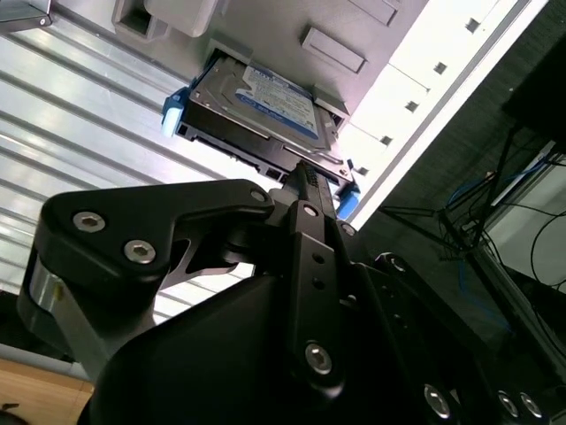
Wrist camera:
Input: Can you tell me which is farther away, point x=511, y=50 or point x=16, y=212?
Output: point x=511, y=50
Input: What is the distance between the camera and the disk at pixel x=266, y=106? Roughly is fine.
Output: 22 cm
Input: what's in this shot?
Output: A black robot gripper is reaching toward a hard drive in a caddy with blue ends, with a ribbed metallic surface on the left and cables on the right.
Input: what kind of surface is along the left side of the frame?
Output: A shiny, ribbed metallic-looking surface.
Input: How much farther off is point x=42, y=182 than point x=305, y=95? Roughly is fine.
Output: 8 cm
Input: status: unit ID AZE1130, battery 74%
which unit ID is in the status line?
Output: AZE1130
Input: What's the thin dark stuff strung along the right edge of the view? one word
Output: Cables
